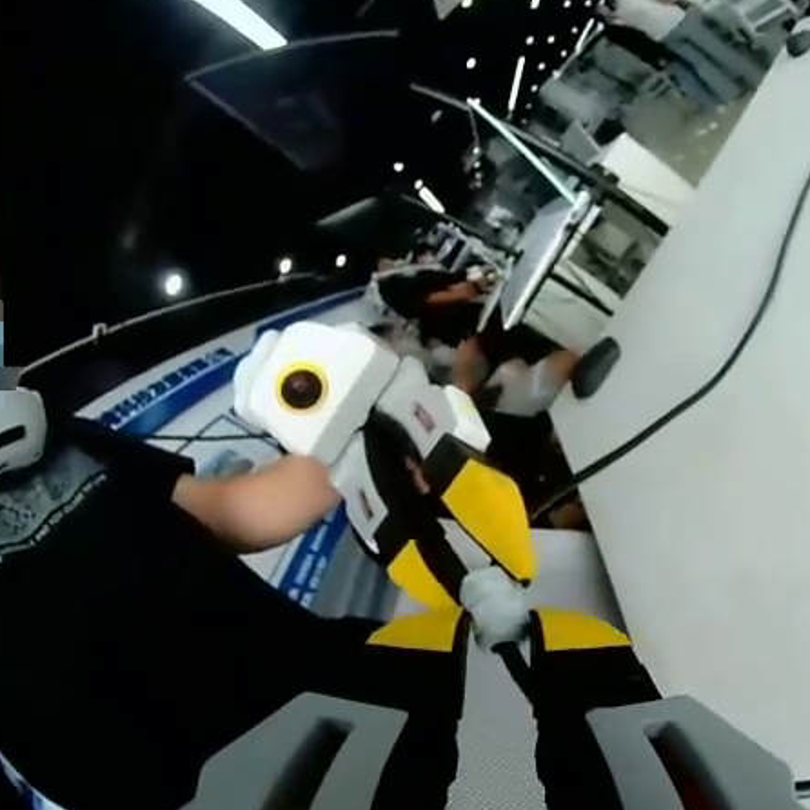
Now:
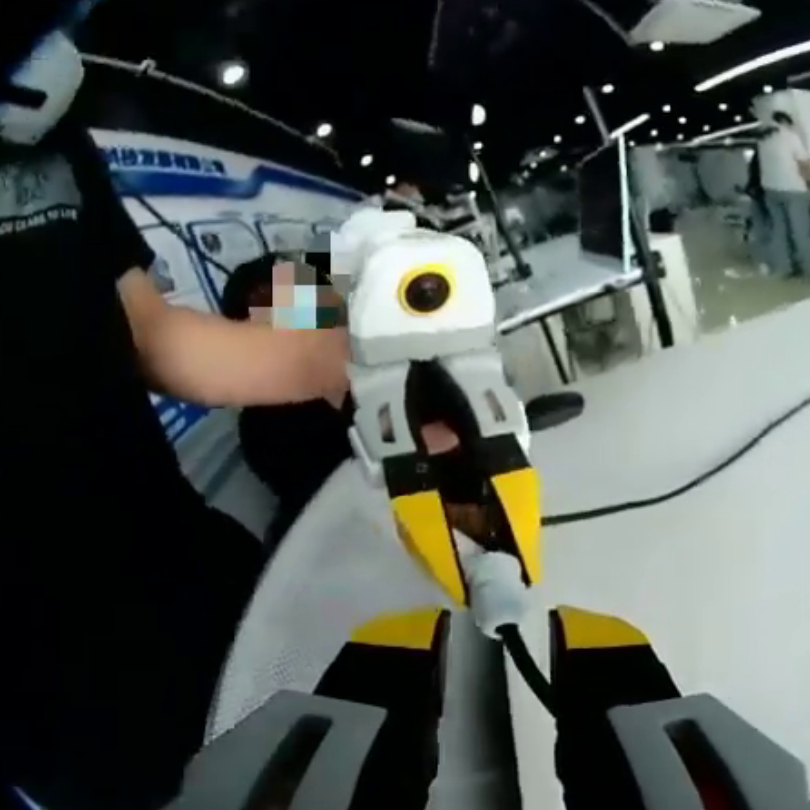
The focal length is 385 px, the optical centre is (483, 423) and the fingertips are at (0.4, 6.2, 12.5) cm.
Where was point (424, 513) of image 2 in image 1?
[409, 566]
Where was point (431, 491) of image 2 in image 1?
[408, 543]
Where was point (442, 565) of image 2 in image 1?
[436, 601]
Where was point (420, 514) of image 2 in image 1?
[407, 569]
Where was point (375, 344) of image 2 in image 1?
[318, 445]
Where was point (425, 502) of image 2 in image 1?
[408, 555]
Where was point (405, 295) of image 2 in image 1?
[288, 404]
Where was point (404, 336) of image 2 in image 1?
[328, 426]
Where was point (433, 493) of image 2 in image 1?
[410, 544]
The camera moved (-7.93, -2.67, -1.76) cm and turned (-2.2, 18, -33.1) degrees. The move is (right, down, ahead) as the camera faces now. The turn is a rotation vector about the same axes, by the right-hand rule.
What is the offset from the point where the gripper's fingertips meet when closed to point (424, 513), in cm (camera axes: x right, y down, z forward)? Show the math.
In image 1: (409, 566)
Lens distortion: small
Without the rotation = (409, 566) rotated by (2.2, -18, 33.1) degrees = (203, 461)
Parallax in x = 203 − 424 = -221 px
Pixels from centre = 203 − 483 = -280 px
Depth = (focal length × move right − pixels from centre × move ahead) ÷ parallax = (385 × (-7.93) − (-280) × (-1.76)) ÷ (-221) = (-3053.05 − 492.8) ÷ (-221) = -3545.85 ÷ (-221) = 16.0 cm
Right of the camera ≈ -2.6 cm
Down from the camera ≈ 3.8 cm
Offset = (right, down, depth) − fingertips = (-2.6, 3.8, 16.0) − (0.4, 6.2, 12.5) = (-3.0, -2.4, 3.5) cm
Would closing now pinch that exact spot? no
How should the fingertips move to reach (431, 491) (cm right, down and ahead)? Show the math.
In image 1: (408, 543)
Lens distortion: small
Without the rotation = (408, 543) rotated by (2.2, -18, 33.1) degrees = (217, 438)
Parallax in x = 217 − 431 = -214 px
Pixels from centre = 217 − 483 = -266 px
Depth = (focal length × move right − pixels from centre × move ahead) ÷ parallax = (385 × (-7.93) − (-266) × (-1.76)) ÷ (-214) = (-3053.05 − 468.16) ÷ (-214) = -3521.21 ÷ (-214) = 16.5 cm
Right of the camera = (x − centre x) × depth ÷ focal length = (431 − 483) × 16.5 ÷ 385 = -2.2 cm
Down from the camera = (y − centre y) × depth ÷ focal length = (491 − 423) × 16.5 ÷ 385 = 2.9 cm
Offset = (right, down, depth) − fingertips = (-2.2, 2.9, 16.5) − (0.4, 6.2, 12.5) = (-2.6, -3.3, 4.0) cm
Would closing now pinch that exact spot? no
